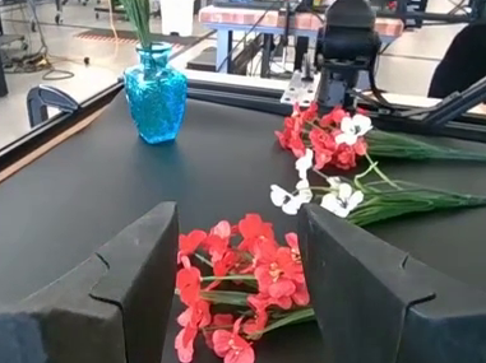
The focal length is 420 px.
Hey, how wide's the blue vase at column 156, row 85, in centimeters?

Around 7.7 cm

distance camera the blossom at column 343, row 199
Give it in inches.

Around 14.6 in

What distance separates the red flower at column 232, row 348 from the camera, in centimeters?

Around 25.7 cm

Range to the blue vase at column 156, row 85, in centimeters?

Around 51.8 cm

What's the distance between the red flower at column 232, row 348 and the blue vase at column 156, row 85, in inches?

Around 13.4 in

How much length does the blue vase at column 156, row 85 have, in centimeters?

Around 12.2 cm

